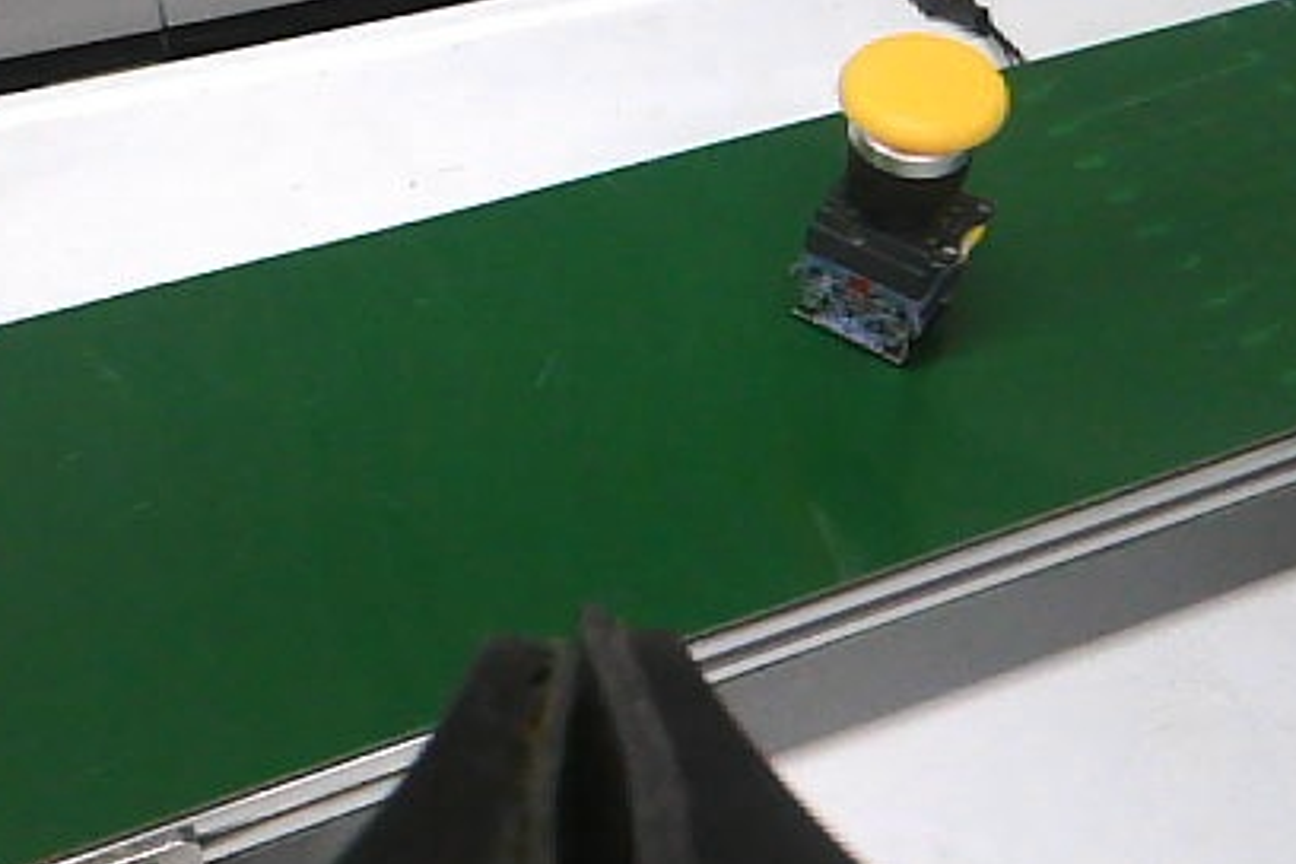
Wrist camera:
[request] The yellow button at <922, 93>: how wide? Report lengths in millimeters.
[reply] 36 mm
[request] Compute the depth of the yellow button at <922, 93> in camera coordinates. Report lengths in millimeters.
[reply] 346 mm
